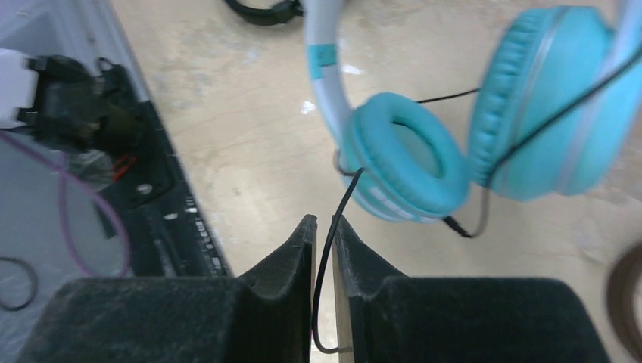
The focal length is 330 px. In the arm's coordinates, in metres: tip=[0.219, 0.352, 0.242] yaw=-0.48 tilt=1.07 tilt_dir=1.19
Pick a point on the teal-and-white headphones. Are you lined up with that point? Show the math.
Teal-and-white headphones: at (560, 51)
Where the gripper would land if it went straight down: (363, 232)
Gap right in the picture ≈ 0.097 m
Gap up in the picture ≈ 0.063 m
Picture right, in the arm's axes = (cos(yaw), sin(yaw)) = (cos(-0.48), sin(-0.48)) = (0.887, -0.462)
Picture up, in the arm's axes = (-sin(yaw), cos(yaw)) = (0.462, 0.887)
Move = gap right · picture right + gap up · picture up = 0.097 · (0.887, -0.462) + 0.063 · (0.462, 0.887) = (0.115, 0.011) m
Target = tip + move = (0.219, 0.352) + (0.115, 0.011) = (0.334, 0.363) m
Distance to move = √(0.115² + 0.011²) = 0.116 m
Lined up (within 0.02 m)? 0.116 ≥ 0.02, so no
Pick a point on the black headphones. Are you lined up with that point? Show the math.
Black headphones: at (275, 15)
Where the gripper would land if it went straight down: (363, 232)
Gap right in the picture ≈ -0.097 m
Gap up in the picture ≈ 0.260 m
Picture right, in the arm's axes = (cos(yaw), sin(yaw)) = (cos(-0.48), sin(-0.48)) = (0.887, -0.462)
Picture up, in the arm's axes = (-sin(yaw), cos(yaw)) = (0.462, 0.887)
Move = gap right · picture right + gap up · picture up = -0.097 · (0.887, -0.462) + 0.260 · (0.462, 0.887) = (0.034, 0.275) m
Target = tip + move = (0.219, 0.352) + (0.034, 0.275) = (0.253, 0.627) m
Distance to move = √(0.034² + 0.275²) = 0.277 m
Lined up (within 0.02 m)? 0.277 ≥ 0.02, so no
